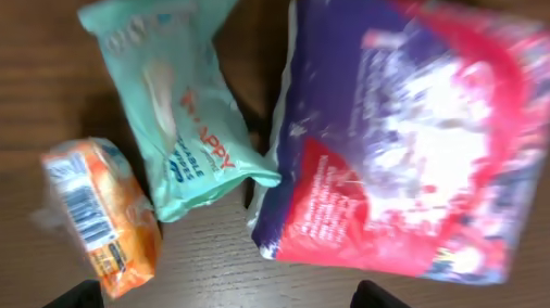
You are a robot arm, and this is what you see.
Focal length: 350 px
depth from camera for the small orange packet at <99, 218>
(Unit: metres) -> 0.165 metres
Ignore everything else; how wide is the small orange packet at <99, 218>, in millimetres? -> 40 millimetres
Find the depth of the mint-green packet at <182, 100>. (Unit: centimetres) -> 16.6 centimetres
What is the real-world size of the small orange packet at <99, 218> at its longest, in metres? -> 0.077 metres
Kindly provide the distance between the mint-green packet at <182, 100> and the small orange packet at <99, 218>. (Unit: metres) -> 0.068 metres
